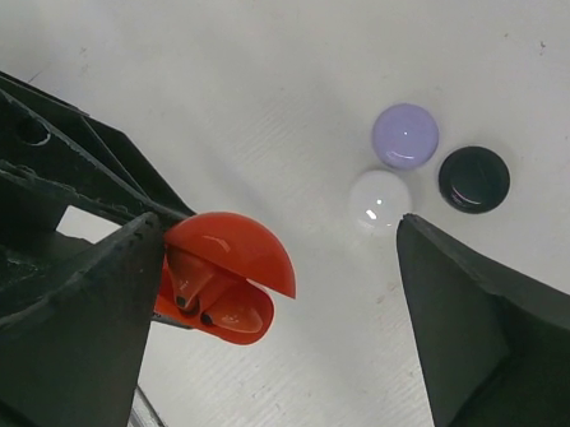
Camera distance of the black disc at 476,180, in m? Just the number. 0.35
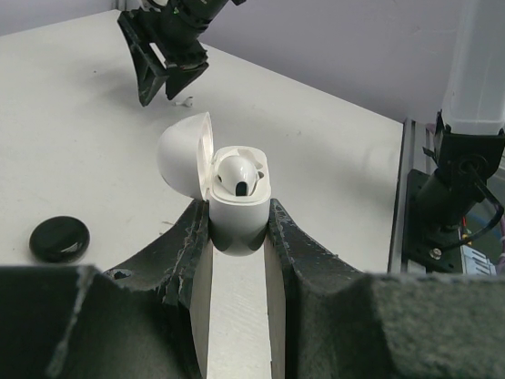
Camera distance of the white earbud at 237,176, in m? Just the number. 0.11
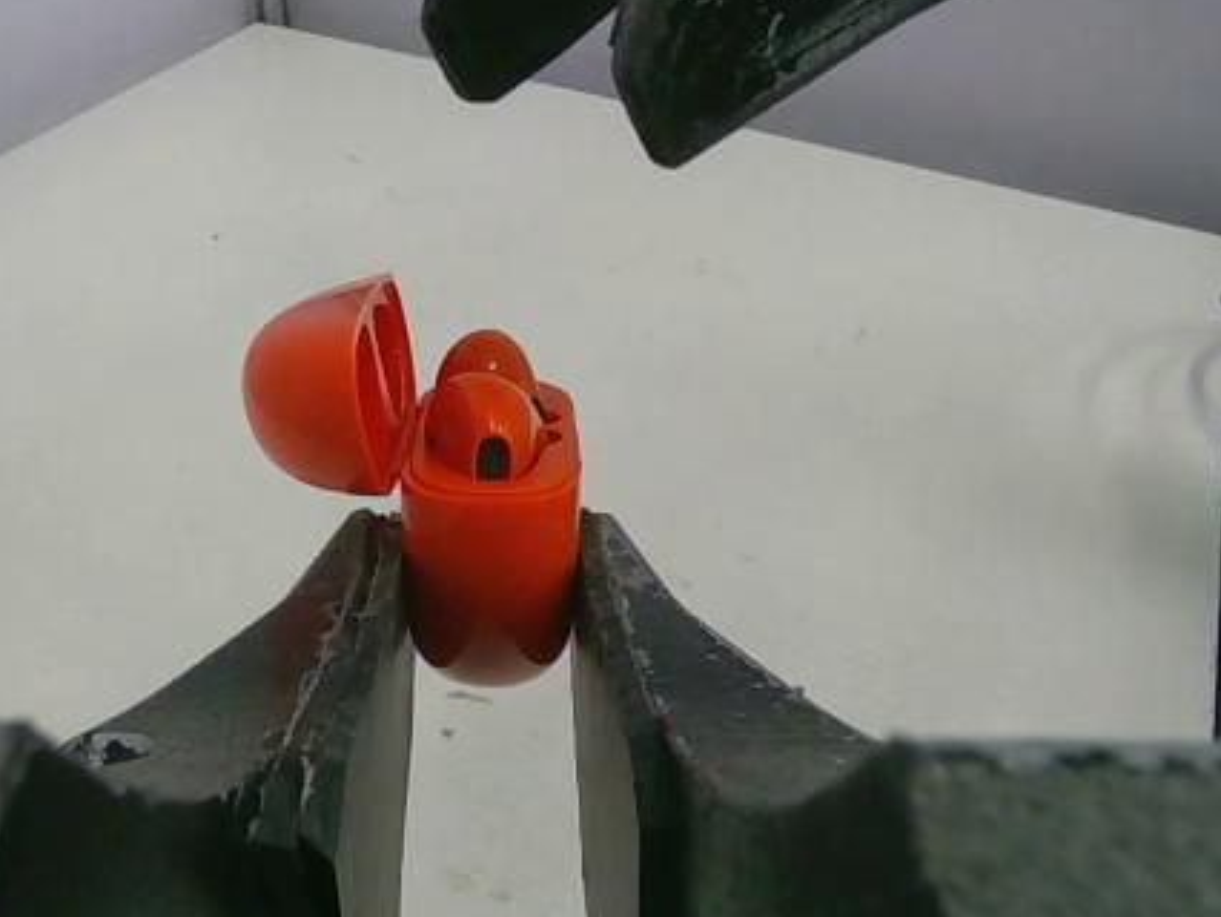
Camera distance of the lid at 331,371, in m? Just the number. 0.12
